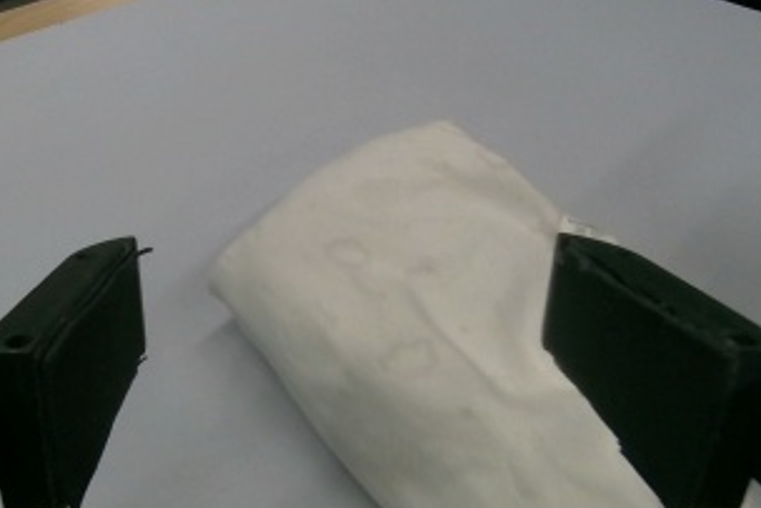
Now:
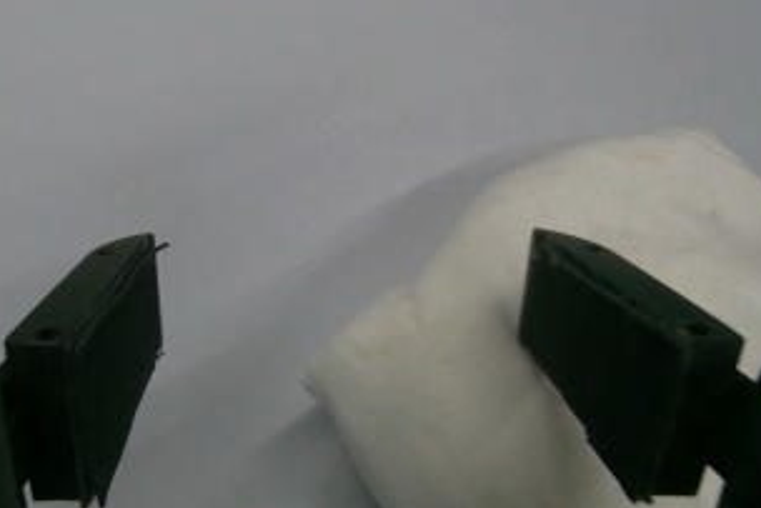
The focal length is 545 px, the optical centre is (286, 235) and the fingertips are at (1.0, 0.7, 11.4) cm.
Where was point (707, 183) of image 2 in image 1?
[447, 145]
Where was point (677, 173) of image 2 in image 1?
[423, 145]
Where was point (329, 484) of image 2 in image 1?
[235, 374]
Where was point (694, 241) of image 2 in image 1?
[434, 181]
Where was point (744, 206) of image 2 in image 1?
[463, 156]
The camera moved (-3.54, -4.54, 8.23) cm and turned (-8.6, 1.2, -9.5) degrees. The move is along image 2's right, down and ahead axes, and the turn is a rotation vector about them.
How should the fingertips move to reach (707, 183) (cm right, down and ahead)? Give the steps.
Match in image 1: (447, 145)
Lens distortion: small
Without the rotation = (447, 145) rotated by (8.6, -1.2, 9.5) degrees = (460, 88)
Disparity in x = 460 - 707 = -247 px
Pixels from centre = 460 - 286 = 174 px
Depth = (focal length * move right - pixels from centre * move ahead) / disparity = (545 * (-3.54) - 174 * 8.23) / (-247) = (-1929.3 - 1432.02) / (-247) = -3361.32 / (-247) = 13.6 cm
Right of the camera = (x - centre x) * depth / focal length = (707 - 286) * 13.6 / 545 = 10.5 cm
Down from the camera = (y - centre y) * depth / focal length = (183 - 235) * 13.6 / 545 = -1.3 cm
Offset = (right, down, depth) - fingertips = (10.5, -1.3, 13.6) - (1.0, 0.7, 11.4) = (9.5, -2.0, 2.2) cm
Would the fingertips close on that exact spot? no
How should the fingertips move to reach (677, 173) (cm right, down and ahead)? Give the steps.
Match in image 1: (423, 145)
Lens distortion: small
Without the rotation = (423, 145) rotated by (8.6, -1.2, 9.5) degrees = (436, 83)
Disparity in x = 436 - 677 = -241 px
Pixels from centre = 436 - 286 = 150 px
Depth = (focal length * move right - pixels from centre * move ahead) / disparity = (545 * (-3.54) - 150 * 8.23) / (-241) = (-1929.3 - 1234.5) / (-241) = -3163.8 / (-241) = 13.1 cm
Right of the camera = (x - centre x) * depth / focal length = (677 - 286) * 13.1 / 545 = 9.4 cm
Down from the camera = (y - centre y) * depth / focal length = (173 - 235) * 13.1 / 545 = -1.5 cm
Offset = (right, down, depth) - fingertips = (9.4, -1.5, 13.1) - (1.0, 0.7, 11.4) = (8.4, -2.2, 1.7) cm
Would the fingertips close on that exact spot? no
